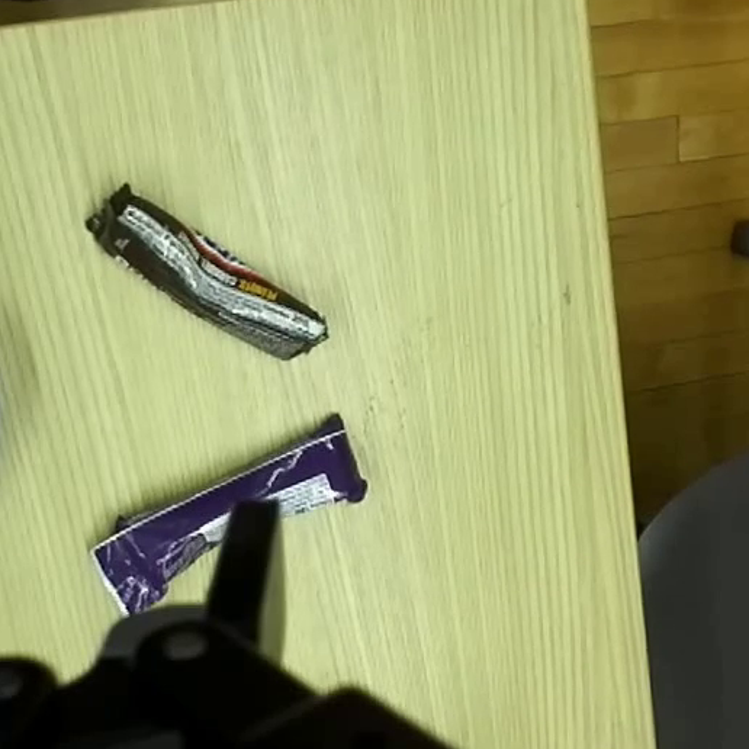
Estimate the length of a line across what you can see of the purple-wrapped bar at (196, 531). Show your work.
Actual size: about 14.2 cm
Opposite edges: (104, 578), (352, 454)
Apparent size = sqrt((352 - 104)^2 + (578 - 454)^2) = 277 px
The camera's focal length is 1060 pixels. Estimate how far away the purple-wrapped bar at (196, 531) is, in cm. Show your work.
Depth = focal length * actual size / apparent size = 1060 * 14.2 / 277 = 54.3 cm
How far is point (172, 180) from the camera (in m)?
0.523
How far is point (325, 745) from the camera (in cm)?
8.9
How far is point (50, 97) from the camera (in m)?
0.500
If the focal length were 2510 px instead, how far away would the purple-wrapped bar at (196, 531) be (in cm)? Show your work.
Depth = focal length * actual size / apparent size = 2510 * 14.2 / 277 = 128.7 cm
